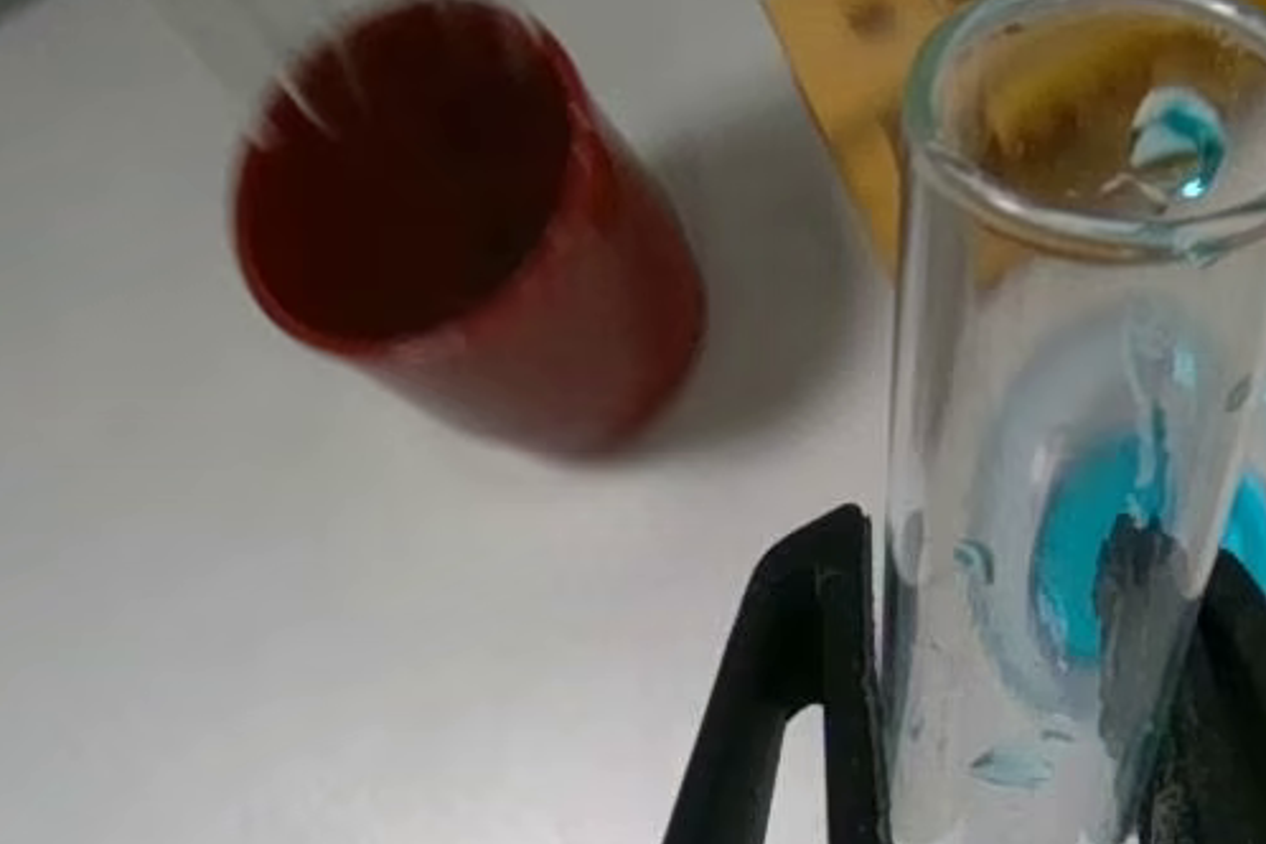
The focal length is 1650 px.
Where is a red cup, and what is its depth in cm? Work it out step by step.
Position in the image: (458, 232)
Opposite edges: (270, 102), (701, 336)
Size in pixels = sqrt((701 - 270)**2 + (336 - 102)**2) = 490 px
Physical size ~ 10.7 cm
Distance from the camera = focal length * physical size / size in pixels = 1650 * 10.7 / 490 = 36.0 cm
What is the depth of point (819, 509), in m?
0.397
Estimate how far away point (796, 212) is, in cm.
41.5
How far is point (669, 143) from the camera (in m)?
0.429
